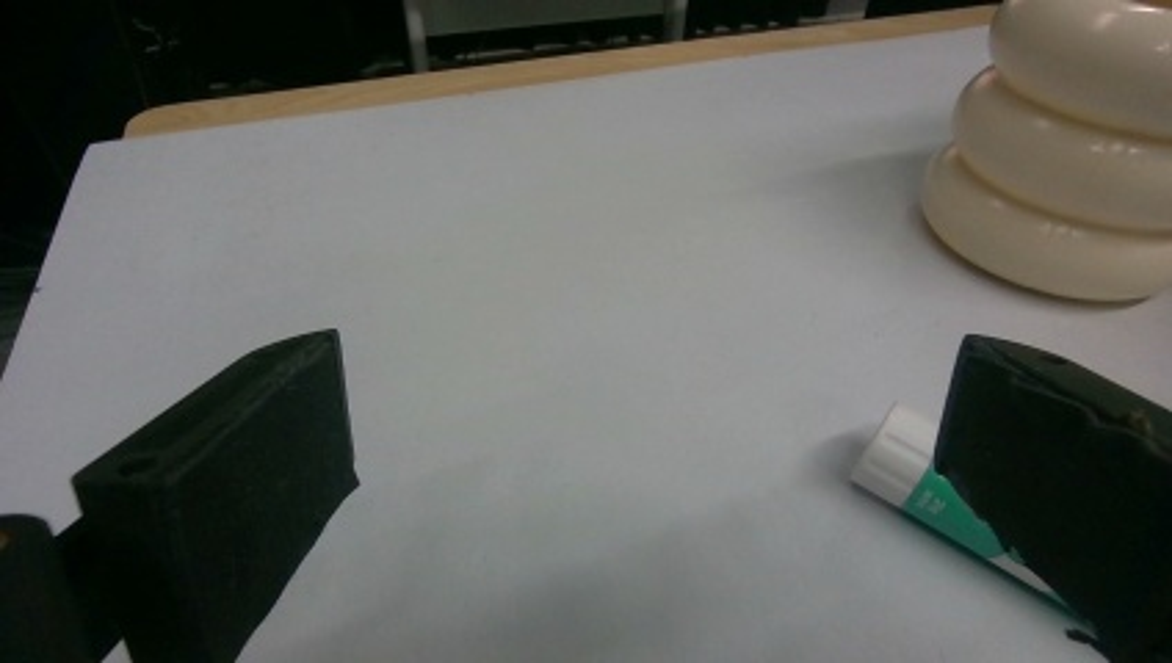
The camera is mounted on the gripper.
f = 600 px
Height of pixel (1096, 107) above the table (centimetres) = 7.1
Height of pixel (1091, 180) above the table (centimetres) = 5.0
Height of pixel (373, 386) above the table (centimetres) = 0.0
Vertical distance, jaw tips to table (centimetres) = 6.5
